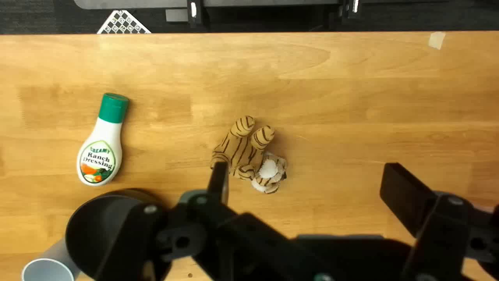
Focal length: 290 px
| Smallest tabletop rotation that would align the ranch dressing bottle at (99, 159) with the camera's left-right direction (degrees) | 70 |
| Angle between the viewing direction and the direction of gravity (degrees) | 16 |
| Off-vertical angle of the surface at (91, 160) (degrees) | 87 |
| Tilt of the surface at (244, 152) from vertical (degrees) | 58 |
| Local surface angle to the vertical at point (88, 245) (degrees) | 20 |
